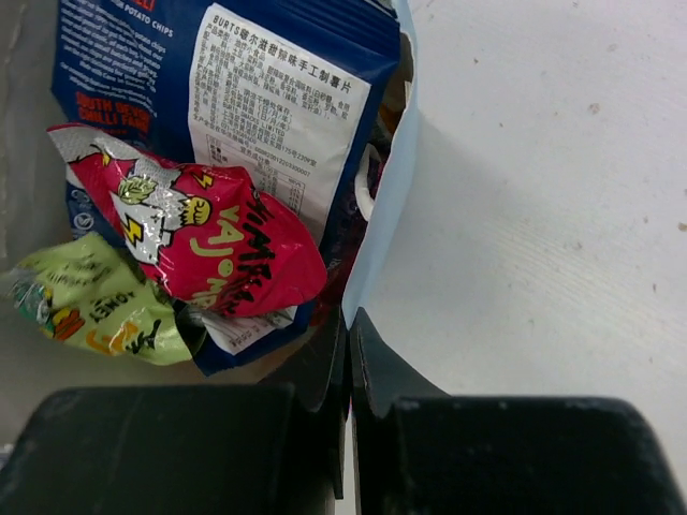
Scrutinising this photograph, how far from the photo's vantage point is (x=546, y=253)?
0.330m

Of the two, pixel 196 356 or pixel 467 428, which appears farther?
pixel 196 356

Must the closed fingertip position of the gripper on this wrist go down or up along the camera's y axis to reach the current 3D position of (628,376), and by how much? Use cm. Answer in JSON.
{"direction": "down", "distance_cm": 6.6}

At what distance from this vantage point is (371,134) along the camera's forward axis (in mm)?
131

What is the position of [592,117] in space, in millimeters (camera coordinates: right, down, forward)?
(184, -113, 321)

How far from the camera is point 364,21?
11.7 cm

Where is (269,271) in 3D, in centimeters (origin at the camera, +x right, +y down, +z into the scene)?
(-2.9, 0.3, 14.8)

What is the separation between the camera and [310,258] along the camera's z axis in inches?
5.79

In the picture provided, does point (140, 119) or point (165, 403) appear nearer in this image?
point (165, 403)

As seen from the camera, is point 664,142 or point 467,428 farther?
point 664,142

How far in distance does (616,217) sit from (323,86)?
285 mm

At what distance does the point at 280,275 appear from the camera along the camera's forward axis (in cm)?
14.9

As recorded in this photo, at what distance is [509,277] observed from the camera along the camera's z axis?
13.32 inches

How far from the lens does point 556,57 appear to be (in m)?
0.327

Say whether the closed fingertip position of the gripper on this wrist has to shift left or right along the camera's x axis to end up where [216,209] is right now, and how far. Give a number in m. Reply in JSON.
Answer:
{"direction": "left", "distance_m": 0.042}

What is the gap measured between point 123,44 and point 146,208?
5.6cm

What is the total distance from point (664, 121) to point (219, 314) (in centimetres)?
34.0

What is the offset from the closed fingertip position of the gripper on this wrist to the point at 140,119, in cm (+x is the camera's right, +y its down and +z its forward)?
(-7.6, -7.1, 0.3)

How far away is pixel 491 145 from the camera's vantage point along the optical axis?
0.341m

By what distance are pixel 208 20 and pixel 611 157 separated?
30.7 centimetres

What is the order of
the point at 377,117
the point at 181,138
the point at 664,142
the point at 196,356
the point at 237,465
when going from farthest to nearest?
the point at 664,142, the point at 196,356, the point at 181,138, the point at 377,117, the point at 237,465

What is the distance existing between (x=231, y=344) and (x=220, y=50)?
10.5 cm

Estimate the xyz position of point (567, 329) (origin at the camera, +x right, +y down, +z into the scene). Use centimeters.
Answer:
(16.7, 5.1, 32.6)

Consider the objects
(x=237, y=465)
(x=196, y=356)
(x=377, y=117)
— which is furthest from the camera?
(x=196, y=356)

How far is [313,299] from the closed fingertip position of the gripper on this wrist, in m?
0.018

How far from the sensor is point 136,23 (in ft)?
0.444

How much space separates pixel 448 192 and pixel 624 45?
16.8cm
